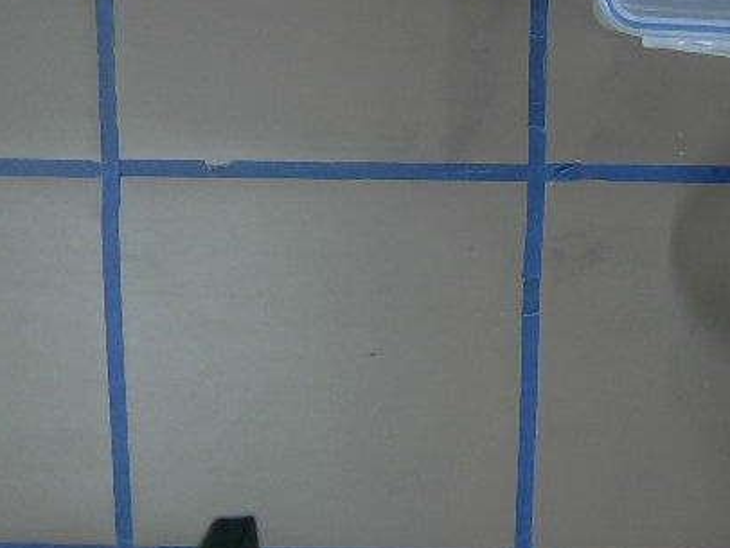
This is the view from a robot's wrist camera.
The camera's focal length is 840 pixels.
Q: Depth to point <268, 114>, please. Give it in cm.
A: 47.8 centimetres.
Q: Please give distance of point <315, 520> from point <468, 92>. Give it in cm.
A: 27.5 centimetres.
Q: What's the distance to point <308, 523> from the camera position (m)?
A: 0.527 metres.
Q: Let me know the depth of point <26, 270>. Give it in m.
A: 0.510 metres.
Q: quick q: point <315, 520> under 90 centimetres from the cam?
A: Yes.
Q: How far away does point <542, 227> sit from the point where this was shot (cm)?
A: 47.7 centimetres.
